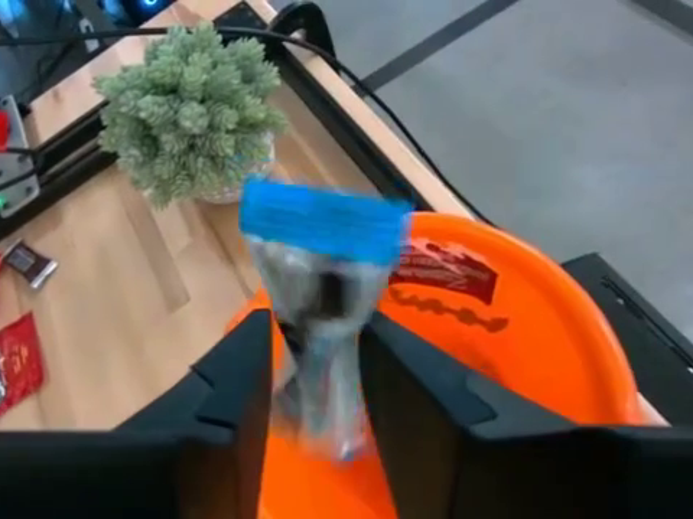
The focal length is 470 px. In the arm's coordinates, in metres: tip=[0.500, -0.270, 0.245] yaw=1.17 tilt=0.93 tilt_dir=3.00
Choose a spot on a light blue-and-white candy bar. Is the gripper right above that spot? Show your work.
Light blue-and-white candy bar: at (318, 313)
Spot straight below the gripper: (326, 335)
Gap right in the image ≈ 0.001 m
Gap up in the image ≈ 0.000 m
Image right, in the arm's axes = (cos(yaw), sin(yaw)) = (cos(1.17), sin(1.17)) = (0.390, 0.921)
Image up, in the arm's axes = (-sin(yaw), cos(yaw)) = (-0.921, 0.390)
Move = gap right * image right + gap up * image up = 0.001 * (0.390, 0.921) + 0.000 * (-0.921, 0.390) = (0.000, 0.001) m
Target = tip + move = (0.500, -0.270) + (0.000, 0.001) = (0.500, -0.269) m
Length of the move = sqrt(0.000^2 + 0.001^2) = 0.001 m
Lined up (within 0.02 m)? 0.001 < 0.02, so yes
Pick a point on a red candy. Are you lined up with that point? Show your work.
Red candy: at (7, 365)
Spot straight below the gripper: (326, 335)
Gap right in the image ≈ -0.357 m
Gap up in the image ≈ 0.092 m (as if seen from straight overhead; perspective puts the point's pixel below the landing spot)
Image right, in the arm's axes = (cos(yaw), sin(yaw)) = (cos(1.17), sin(1.17)) = (0.390, 0.921)
Image up, in the arm's axes = (-sin(yaw), cos(yaw)) = (-0.921, 0.390)
Move = gap right * image right + gap up * image up = -0.357 * (0.390, 0.921) + 0.092 * (-0.921, 0.390) = (-0.224, -0.293) m
Target = tip + move = (0.500, -0.270) + (-0.224, -0.293) = (0.276, -0.563) m
Length of the move = sqrt((-0.224)^2 + (-0.293)^2) = 0.369 m
Lined up (within 0.02 m)? 0.369 >= 0.02, so no
